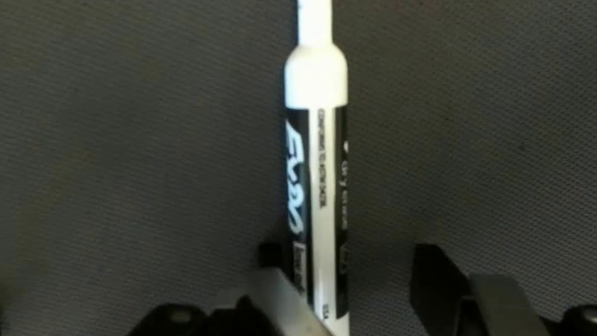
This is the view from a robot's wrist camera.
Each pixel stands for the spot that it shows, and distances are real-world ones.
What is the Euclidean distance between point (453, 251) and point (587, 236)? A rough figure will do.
0.05 m.
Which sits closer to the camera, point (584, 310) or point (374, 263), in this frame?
Point (584, 310).
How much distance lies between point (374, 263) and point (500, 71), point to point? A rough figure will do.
0.07 m.
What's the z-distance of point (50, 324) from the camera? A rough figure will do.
0.15 m.
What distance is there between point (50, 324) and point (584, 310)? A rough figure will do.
0.15 m.
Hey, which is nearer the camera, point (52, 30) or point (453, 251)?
Point (52, 30).
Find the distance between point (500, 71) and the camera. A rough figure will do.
0.17 m.
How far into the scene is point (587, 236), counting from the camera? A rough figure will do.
0.19 m.
